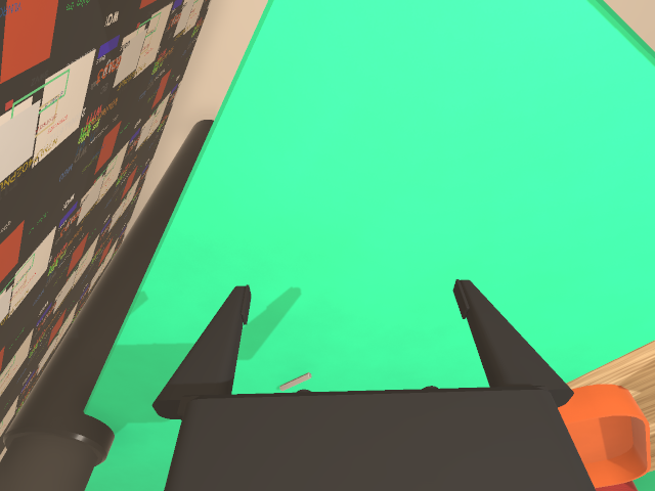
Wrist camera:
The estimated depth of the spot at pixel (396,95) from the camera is 17.8 cm.
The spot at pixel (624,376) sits 32.7 cm from the camera.
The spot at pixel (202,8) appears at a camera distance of 65.9 cm.
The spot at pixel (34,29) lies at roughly 21.6 cm from the camera.
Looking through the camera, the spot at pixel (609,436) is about 39.1 cm away.
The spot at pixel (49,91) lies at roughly 26.7 cm from the camera.
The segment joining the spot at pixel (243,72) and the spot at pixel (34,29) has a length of 13.8 cm.
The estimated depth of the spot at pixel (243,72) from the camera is 17.1 cm.
